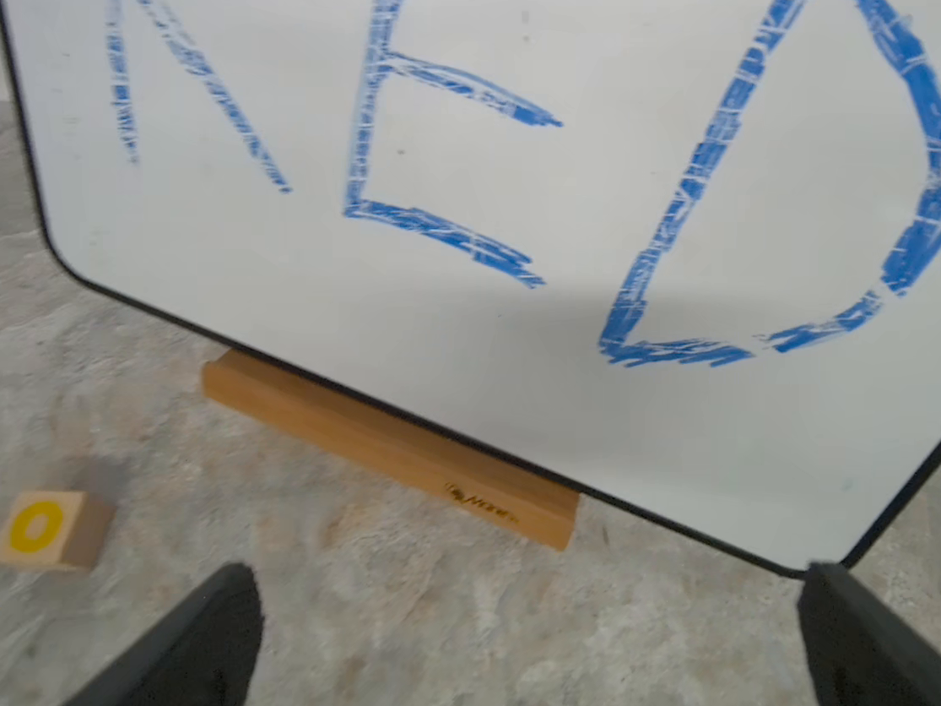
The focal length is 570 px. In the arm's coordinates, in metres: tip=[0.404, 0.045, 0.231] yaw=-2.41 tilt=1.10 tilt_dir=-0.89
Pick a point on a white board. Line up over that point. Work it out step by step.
White board: pixel (392, 24)
Spot straight below the gripper: (490, 675)
Error right in the picture ≈ -0.053 m
Error up in the picture ≈ 0.167 m
Picture right, in the arm's axes = (cos(yaw), sin(yaw)) = (cos(-2.41), sin(-2.41)) = (-0.744, -0.668)
Picture up, in the arm's axes = (-sin(yaw), cos(yaw)) = (0.668, -0.744)
Move = error right × picture right + error up × picture up = -0.053 × (-0.744, -0.668) + 0.167 × (0.668, -0.744) = (0.151, -0.089) m
Target = tip + move = (0.404, 0.045) + (0.151, -0.089) = (0.555, -0.044) m
Length of the move = √(0.151² + (-0.089)²) = 0.175 m
Lined up before the move (within 0.02 m)? 0.175 ≥ 0.02, so no
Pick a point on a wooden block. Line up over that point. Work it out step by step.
Wooden block: pixel (516, 499)
Spot straight below the gripper: (490, 675)
Error right in the picture ≈ 0.006 m
Error up in the picture ≈ 0.059 m
Picture right, in the arm's axes = (cos(yaw), sin(yaw)) = (cos(-2.41), sin(-2.41)) = (-0.744, -0.668)
Picture up, in the arm's axes = (-sin(yaw), cos(yaw)) = (0.668, -0.744)
Move = error right × picture right + error up × picture up = 0.006 × (-0.744, -0.668) + 0.059 × (0.668, -0.744) = (0.035, -0.048) m
Target = tip + move = (0.404, 0.045) + (0.035, -0.048) = (0.439, -0.003) m
Length of the move = √(0.035² + (-0.048)²) = 0.059 m
Lined up before the move (within 0.02 m)? 0.059 ≥ 0.02, so no
